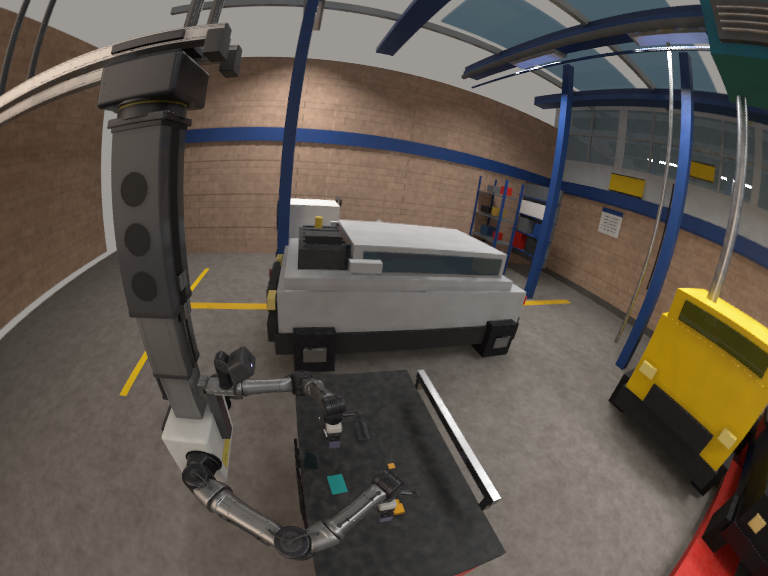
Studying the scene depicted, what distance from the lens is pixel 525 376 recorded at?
3381 millimetres

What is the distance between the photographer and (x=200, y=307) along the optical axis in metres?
3.895

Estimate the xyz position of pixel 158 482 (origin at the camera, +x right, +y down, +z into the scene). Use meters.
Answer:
(-1.747, 1.507, 1.396)

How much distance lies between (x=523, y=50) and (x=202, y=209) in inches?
308.42

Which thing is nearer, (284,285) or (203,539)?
(203,539)

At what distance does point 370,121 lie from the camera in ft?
19.845

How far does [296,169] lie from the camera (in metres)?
6.086

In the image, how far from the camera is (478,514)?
958 mm

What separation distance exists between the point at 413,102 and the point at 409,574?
7791 mm

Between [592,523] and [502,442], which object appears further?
[502,442]

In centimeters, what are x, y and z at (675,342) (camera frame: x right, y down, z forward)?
(303.8, 56.8, 188.7)

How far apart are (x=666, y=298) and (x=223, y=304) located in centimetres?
903.1

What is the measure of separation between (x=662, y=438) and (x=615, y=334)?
3.611 meters

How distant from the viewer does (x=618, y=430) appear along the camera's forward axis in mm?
2377

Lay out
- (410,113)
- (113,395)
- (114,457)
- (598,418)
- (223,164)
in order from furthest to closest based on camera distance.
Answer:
(410,113)
(223,164)
(598,418)
(113,395)
(114,457)

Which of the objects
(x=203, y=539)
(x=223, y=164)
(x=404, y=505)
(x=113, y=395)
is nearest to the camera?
(x=404, y=505)

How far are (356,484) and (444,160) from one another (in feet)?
24.124

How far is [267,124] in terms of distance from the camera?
5.460 metres

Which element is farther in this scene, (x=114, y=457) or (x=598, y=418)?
(x=598, y=418)

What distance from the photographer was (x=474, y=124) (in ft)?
21.849

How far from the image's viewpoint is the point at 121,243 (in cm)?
48.9

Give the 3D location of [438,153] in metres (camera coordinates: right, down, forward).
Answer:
(1.379, -3.403, 6.714)

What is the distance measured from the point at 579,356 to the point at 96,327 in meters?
7.591
